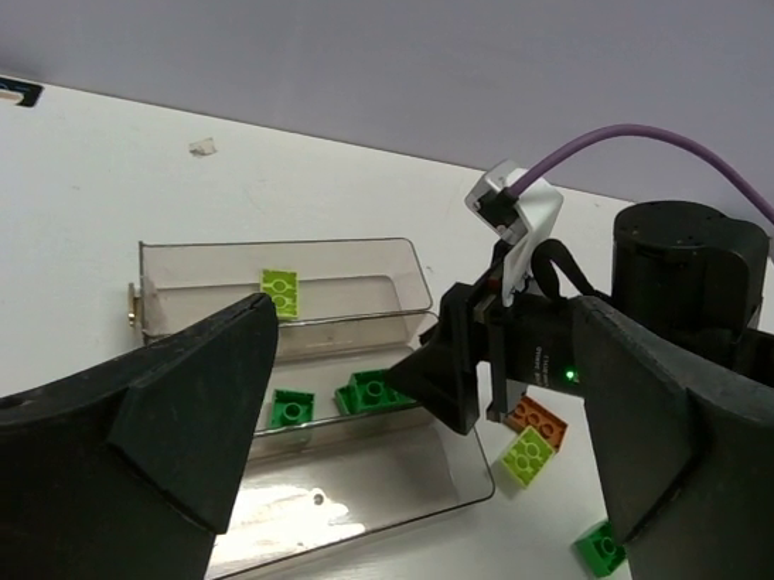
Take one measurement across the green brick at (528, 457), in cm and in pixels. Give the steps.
Real span ≈ 3.1 cm
Opposite edges: (513, 445), (541, 468)
Apparent span = √((541 − 513)² + (468 − 445)²) = 36 px
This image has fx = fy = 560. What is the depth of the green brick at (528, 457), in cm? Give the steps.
Depth = focal length × real span ÷ apparent span = 560 × 3.1 ÷ 36 = 48.2 cm
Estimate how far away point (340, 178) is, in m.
0.62
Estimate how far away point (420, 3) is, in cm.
52.9
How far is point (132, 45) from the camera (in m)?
0.53
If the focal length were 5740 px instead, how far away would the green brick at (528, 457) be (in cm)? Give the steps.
Depth = focal length × real span ÷ apparent span = 5740 × 3.1 ÷ 36 = 494.3 cm
